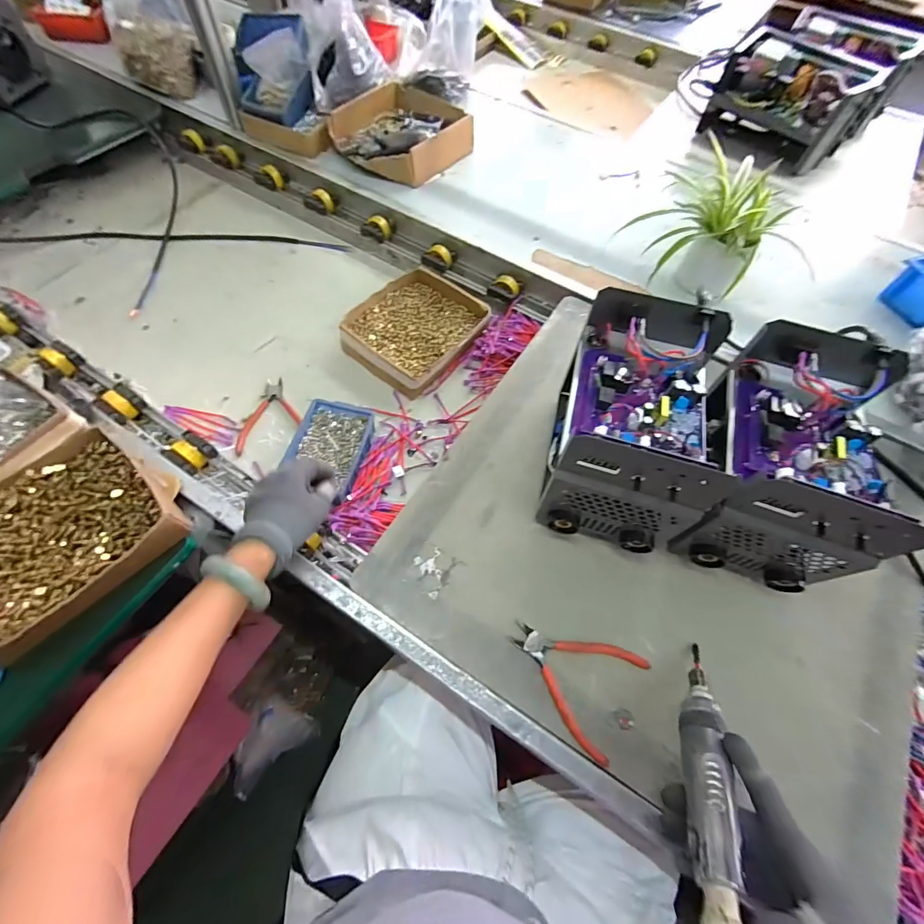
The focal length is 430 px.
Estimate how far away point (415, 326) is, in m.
0.739
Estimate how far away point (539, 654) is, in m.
0.461
